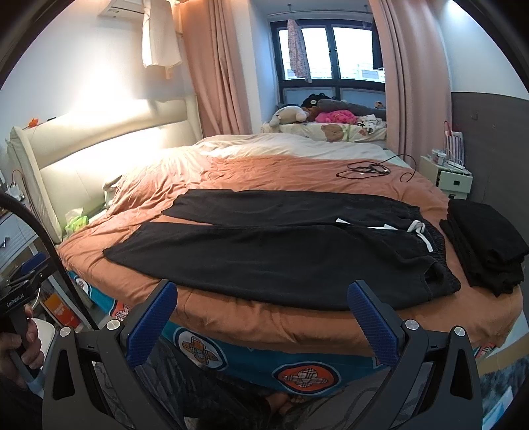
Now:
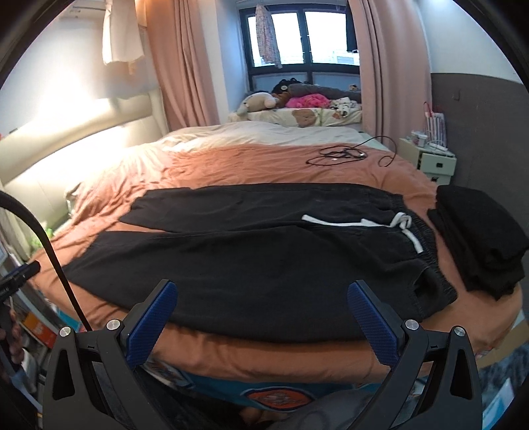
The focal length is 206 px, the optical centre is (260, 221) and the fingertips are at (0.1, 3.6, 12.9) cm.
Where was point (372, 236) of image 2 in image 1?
[393, 237]
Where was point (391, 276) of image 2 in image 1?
[407, 267]
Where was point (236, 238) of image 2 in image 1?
[284, 232]
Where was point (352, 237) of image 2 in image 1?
[378, 236]
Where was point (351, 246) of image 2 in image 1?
[376, 243]
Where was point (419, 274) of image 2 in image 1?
[429, 266]
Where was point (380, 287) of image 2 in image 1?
[398, 275]
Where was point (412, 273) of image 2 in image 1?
[424, 265]
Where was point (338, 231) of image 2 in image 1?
[366, 231]
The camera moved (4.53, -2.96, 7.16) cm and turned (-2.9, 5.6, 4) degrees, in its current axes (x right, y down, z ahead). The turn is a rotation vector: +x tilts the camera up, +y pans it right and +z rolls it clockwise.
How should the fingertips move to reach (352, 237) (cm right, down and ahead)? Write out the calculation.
Match in image 1: (378, 236)
Lens distortion: noticeable, but triangulation still works here
With the camera's turn undone = (378, 236) rotated by (2.9, -5.6, -4) degrees = (353, 218)
Shift in y = 218 − 237 = -19 px
Pixels from centre = 218 − 221 = -3 px
Depth = (focal length × move down − pixels from centre × move ahead) / shift = (206 × (-2.96) − (-3) × 7.16) / (-19) = (-609.76 − (-21.48)) / (-19) = -588.28 / (-19) = 31.0 cm
Right of the camera ≈ 15.0 cm
Down from the camera ≈ 2.7 cm
Offset = (right, down, depth) − fingertips = (15.0, 2.7, 31.0) − (0.1, 3.6, 12.9) = (14.9, -0.9, 18.1) cm
Is that point where the fingertips would close? no
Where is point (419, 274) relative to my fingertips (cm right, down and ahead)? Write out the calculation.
Match in image 1: (429, 266)
Lens distortion: too large to triangulate
Depth by eye ≈ 21.6 cm
Right of the camera ≈ 22.1 cm
Down from the camera ≈ 7.4 cm
Offset = (right, down, depth) − fingertips = (22.1, 7.4, 21.6) − (0.1, 3.6, 12.9) = (22.0, 3.8, 8.7) cm
Is that point where the fingertips would close? no
